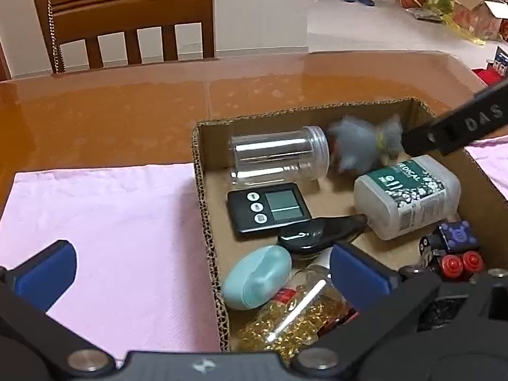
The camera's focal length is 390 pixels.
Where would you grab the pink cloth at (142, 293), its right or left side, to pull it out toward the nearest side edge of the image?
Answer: left
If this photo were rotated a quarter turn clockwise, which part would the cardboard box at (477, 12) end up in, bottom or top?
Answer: bottom
